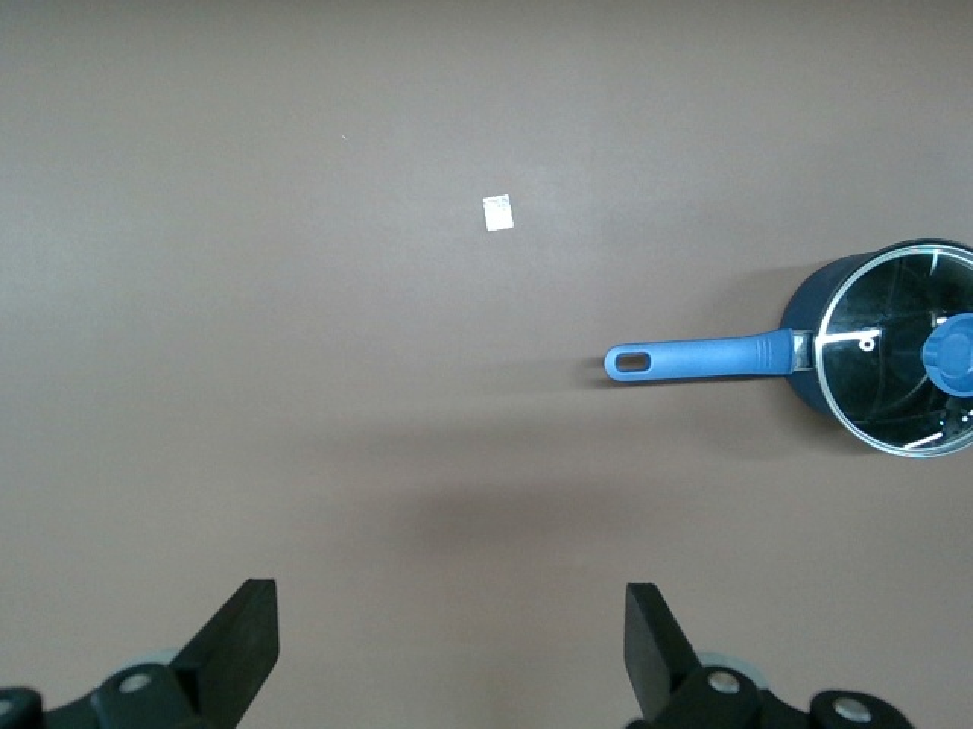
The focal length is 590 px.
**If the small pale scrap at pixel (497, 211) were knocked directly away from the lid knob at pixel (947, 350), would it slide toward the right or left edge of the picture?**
left

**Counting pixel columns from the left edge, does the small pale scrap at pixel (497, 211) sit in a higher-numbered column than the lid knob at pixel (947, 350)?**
no

